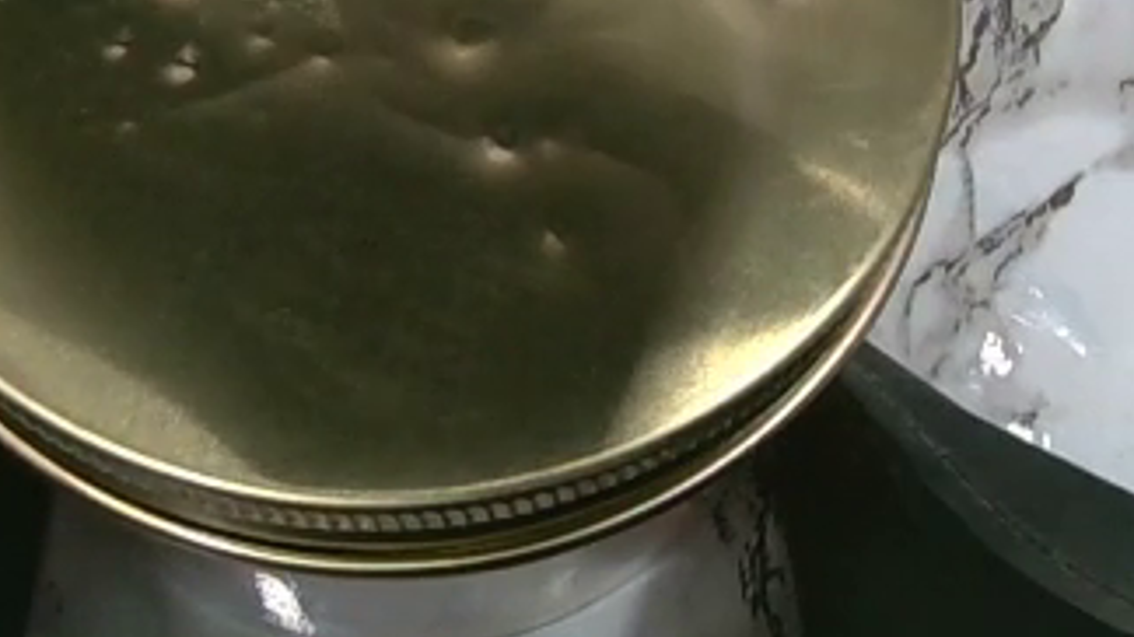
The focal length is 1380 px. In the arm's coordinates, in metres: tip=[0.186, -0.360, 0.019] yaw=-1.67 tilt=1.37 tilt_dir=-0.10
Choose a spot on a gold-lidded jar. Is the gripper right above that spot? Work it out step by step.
Gold-lidded jar: at (383, 8)
Spot straight below the gripper: (430, 339)
Gap right in the picture ≈ 0.000 m
Gap up in the picture ≈ -0.001 m
Picture right, in the arm's axes = (cos(yaw), sin(yaw)) = (cos(-1.67), sin(-1.67)) = (-0.099, -0.995)
Picture up, in the arm's axes = (-sin(yaw), cos(yaw)) = (0.995, -0.099)
Move = gap right × picture right + gap up × picture up = 0.000 × (-0.099, -0.995) + (-0.001) × (0.995, -0.099) = (-0.001, 0.000) m
Goal = tip + move = (0.186, -0.360) + (-0.001, 0.000) = (0.185, -0.360) m
Distance to move = √((-0.001)² + 0.000²) = 0.001 m
Lined up (within 0.02 m)? 0.001 < 0.02, so yes
